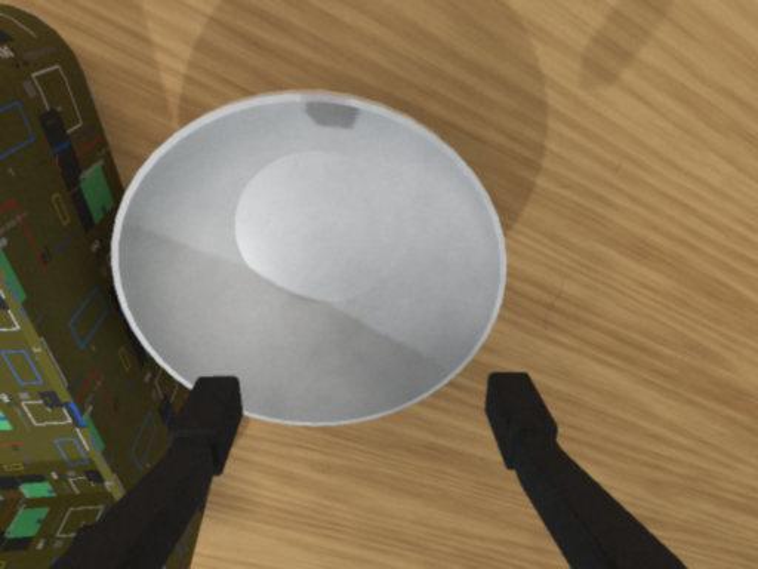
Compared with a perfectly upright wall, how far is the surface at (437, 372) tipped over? 6°
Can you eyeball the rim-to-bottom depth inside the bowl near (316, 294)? 4 cm
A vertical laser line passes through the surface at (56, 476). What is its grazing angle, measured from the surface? 90°
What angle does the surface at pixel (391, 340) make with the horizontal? 51°
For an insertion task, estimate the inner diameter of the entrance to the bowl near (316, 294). 12 cm
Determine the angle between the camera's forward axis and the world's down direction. 33°
